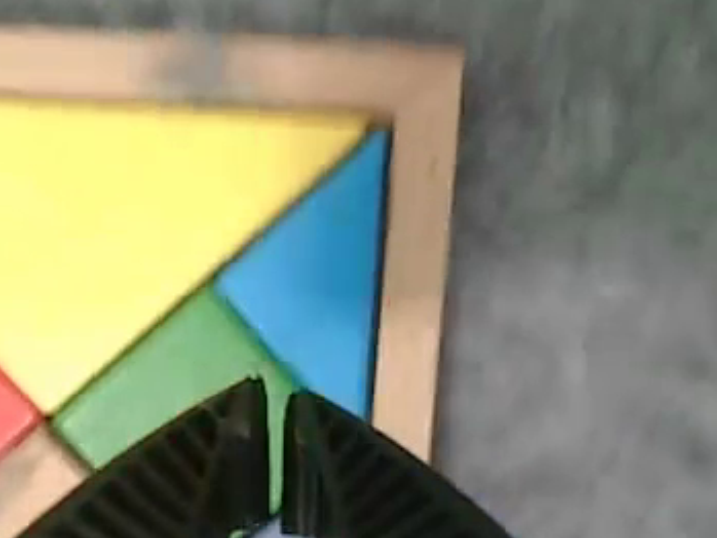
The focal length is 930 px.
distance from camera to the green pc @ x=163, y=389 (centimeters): 16.1
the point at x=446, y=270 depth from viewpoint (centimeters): 15.5
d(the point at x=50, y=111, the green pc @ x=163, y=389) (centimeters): 5.1
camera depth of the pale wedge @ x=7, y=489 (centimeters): 16.7
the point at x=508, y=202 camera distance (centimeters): 15.2
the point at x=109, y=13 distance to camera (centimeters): 14.7
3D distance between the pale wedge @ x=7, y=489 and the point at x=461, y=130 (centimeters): 10.2
